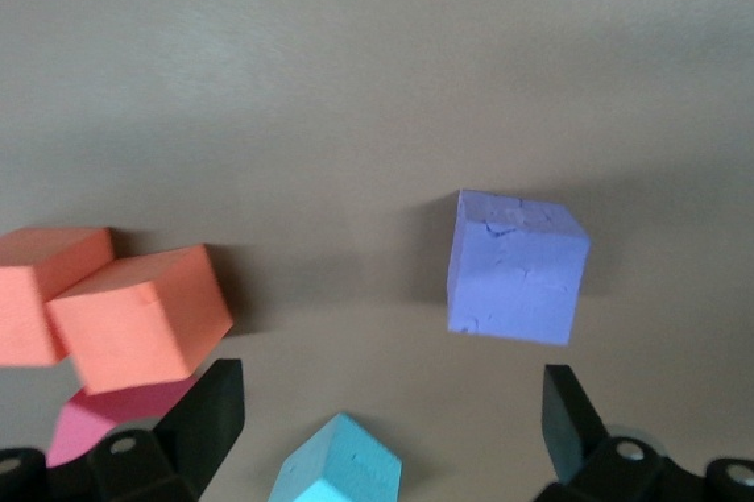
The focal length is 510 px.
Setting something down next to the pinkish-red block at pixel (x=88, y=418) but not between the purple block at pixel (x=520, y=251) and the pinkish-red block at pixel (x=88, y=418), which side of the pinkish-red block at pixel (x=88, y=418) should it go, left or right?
Left
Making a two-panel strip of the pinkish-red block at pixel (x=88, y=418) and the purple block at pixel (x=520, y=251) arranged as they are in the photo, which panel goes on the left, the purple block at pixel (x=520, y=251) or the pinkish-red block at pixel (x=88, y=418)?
The pinkish-red block
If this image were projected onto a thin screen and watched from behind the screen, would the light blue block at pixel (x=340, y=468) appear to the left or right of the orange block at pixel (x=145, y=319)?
Left
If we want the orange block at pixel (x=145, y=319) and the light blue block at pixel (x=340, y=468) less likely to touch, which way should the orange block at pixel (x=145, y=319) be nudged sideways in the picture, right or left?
Left
